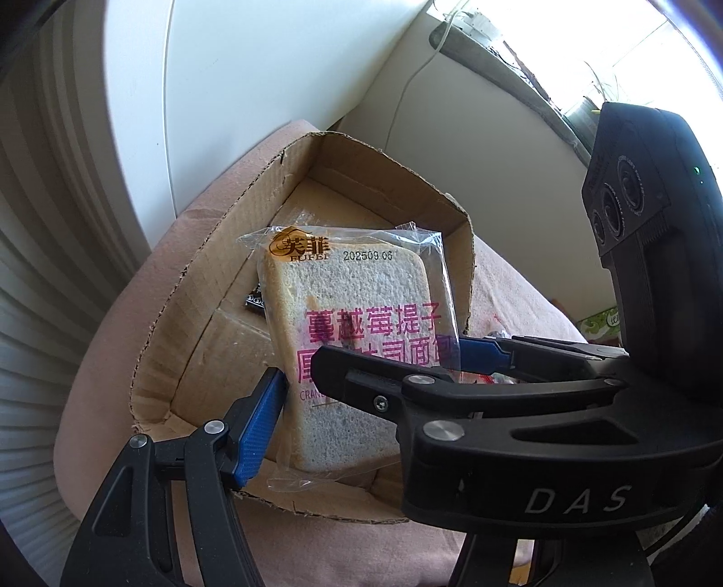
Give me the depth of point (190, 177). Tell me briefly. The camera is 17.8 cm from point (190, 177).
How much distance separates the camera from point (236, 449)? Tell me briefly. About 6.4 cm from the camera.
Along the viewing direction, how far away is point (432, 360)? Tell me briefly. Somewhere near 12.0 cm.
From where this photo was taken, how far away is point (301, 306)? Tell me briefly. The depth is 10.8 cm.
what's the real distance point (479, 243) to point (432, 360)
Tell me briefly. I get 26.8 cm.
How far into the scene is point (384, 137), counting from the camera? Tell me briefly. 63.6 cm, roughly.
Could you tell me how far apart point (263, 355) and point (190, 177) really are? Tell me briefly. My estimate is 15.2 cm.
